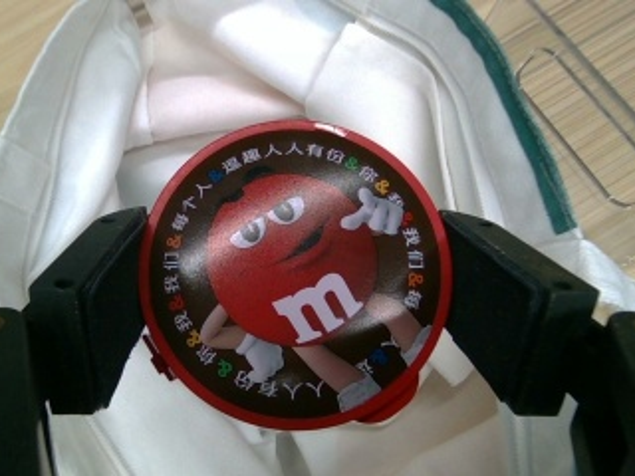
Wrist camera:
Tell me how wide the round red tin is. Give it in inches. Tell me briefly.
My estimate is 2.3 inches.
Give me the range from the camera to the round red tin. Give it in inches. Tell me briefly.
3.1 inches, roughly.
